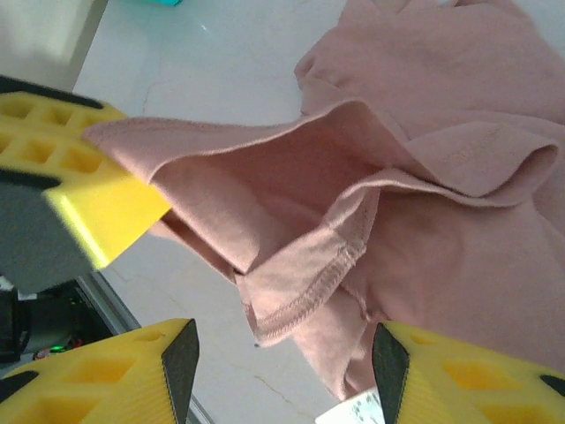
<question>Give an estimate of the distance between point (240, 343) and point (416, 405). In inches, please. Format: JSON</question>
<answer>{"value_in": 10}</answer>
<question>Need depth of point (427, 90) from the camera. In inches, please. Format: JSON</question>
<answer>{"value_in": 9}</answer>
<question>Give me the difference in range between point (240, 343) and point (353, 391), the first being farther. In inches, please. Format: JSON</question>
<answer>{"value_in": 6}</answer>
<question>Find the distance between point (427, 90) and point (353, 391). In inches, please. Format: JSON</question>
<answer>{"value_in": 7}</answer>
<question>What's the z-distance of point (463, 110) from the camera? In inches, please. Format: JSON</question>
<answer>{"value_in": 8}</answer>
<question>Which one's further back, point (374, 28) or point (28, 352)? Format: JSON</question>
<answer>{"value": "point (28, 352)"}</answer>
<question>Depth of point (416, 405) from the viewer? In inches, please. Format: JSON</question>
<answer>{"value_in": 3}</answer>
